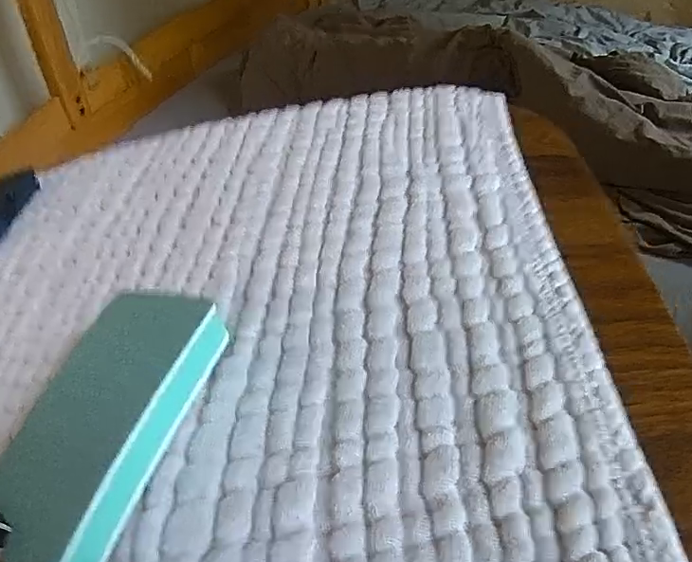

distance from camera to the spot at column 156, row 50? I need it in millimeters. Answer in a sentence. The distance from the camera to the spot at column 156, row 50 comes out to 1391 millimetres.
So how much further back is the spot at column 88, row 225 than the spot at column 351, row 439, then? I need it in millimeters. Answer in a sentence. The depth of the spot at column 88, row 225 exceeds that of the spot at column 351, row 439 by 103 millimetres.
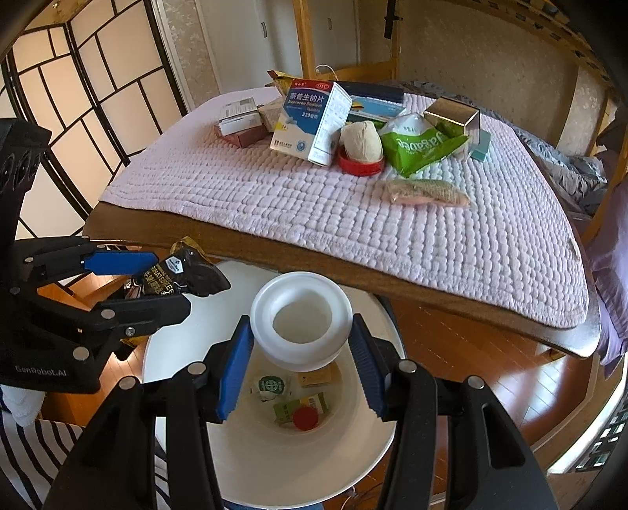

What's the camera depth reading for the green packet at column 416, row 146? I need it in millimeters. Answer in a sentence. The z-distance from the camera to the green packet at column 416, row 146 is 199 millimetres.
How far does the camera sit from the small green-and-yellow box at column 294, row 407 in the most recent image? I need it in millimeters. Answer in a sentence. By my estimate, the small green-and-yellow box at column 294, row 407 in the most recent image is 379 millimetres from the camera.
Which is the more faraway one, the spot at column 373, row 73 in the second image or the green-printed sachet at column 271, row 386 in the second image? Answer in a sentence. Of the spot at column 373, row 73 in the second image and the green-printed sachet at column 271, row 386 in the second image, the more distant from the viewpoint is the spot at column 373, row 73 in the second image.
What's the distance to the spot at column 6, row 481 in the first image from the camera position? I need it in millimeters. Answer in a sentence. The depth of the spot at column 6, row 481 in the first image is 125 millimetres.
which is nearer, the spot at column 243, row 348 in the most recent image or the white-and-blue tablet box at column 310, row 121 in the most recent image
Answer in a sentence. Measured from the camera, the closer of the spot at column 243, row 348 in the most recent image and the white-and-blue tablet box at column 310, row 121 in the most recent image is the spot at column 243, row 348 in the most recent image.
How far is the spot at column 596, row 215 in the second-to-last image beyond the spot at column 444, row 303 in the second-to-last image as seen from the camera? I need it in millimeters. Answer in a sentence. With the spot at column 444, row 303 in the second-to-last image set to zero depth, the spot at column 596, row 215 in the second-to-last image sits at 29 millimetres.
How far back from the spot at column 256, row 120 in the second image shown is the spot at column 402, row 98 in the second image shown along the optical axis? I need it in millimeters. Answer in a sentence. The difference in camera distance, the spot at column 402, row 98 in the second image shown minus the spot at column 256, row 120 in the second image shown, is 67 millimetres.
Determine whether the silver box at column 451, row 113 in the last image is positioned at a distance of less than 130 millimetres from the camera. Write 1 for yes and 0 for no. 0
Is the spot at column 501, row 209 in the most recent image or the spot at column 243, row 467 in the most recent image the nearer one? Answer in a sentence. Looking at the spot at column 501, row 209 in the most recent image and the spot at column 243, row 467 in the most recent image, what sits nearer the lens is the spot at column 501, row 209 in the most recent image.
